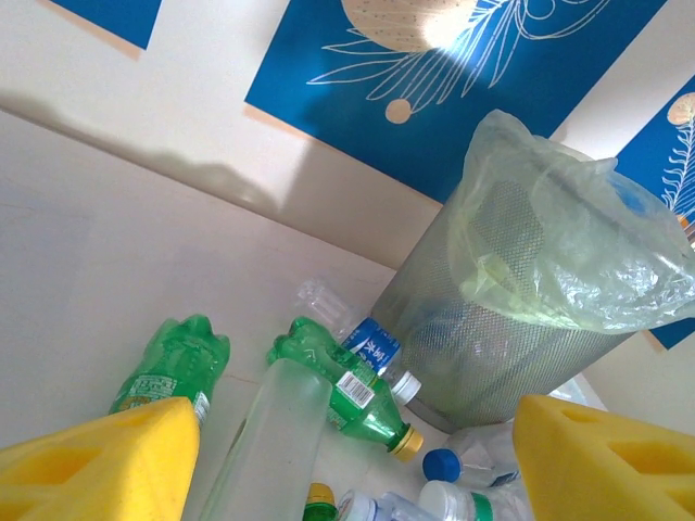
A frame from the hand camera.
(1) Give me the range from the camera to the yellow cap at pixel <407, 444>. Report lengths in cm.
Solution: Approximately 37.1 cm
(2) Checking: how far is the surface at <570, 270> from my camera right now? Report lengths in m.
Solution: Approximately 0.332 m
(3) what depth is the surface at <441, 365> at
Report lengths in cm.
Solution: Approximately 43.7 cm
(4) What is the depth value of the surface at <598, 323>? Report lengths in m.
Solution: Approximately 0.351 m
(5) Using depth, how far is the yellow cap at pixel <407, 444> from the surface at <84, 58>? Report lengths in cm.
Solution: Approximately 55.0 cm
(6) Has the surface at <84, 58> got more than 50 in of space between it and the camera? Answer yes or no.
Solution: No
